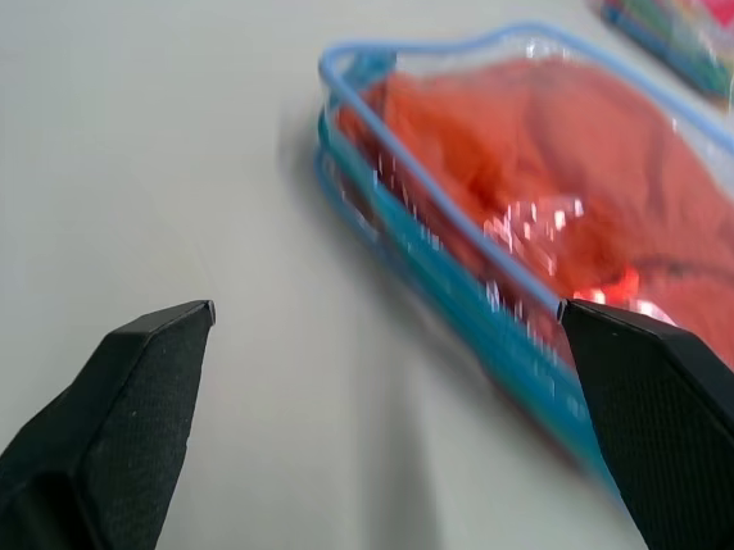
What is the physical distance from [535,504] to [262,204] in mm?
141

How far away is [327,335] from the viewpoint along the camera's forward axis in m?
0.171

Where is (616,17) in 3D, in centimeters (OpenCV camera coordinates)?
(25.1, -26.0, 51.6)

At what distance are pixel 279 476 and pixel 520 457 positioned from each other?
0.238ft

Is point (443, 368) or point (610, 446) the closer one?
point (610, 446)

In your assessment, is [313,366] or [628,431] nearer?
[628,431]

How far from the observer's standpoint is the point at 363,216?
0.200 meters

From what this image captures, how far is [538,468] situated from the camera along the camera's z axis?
0.153 m

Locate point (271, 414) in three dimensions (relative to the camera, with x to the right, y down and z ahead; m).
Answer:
(-0.028, 0.041, 0.147)

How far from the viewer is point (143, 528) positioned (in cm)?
6.7

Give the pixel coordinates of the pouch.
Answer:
[508,246]

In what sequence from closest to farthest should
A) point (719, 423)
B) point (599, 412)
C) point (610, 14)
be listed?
point (719, 423), point (599, 412), point (610, 14)

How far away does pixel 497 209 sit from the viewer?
0.175m

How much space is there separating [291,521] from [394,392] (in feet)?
0.165

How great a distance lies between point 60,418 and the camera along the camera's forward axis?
59mm

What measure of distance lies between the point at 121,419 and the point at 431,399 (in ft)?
0.378

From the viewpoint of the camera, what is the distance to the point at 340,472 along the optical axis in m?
0.141

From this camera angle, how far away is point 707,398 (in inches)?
2.54
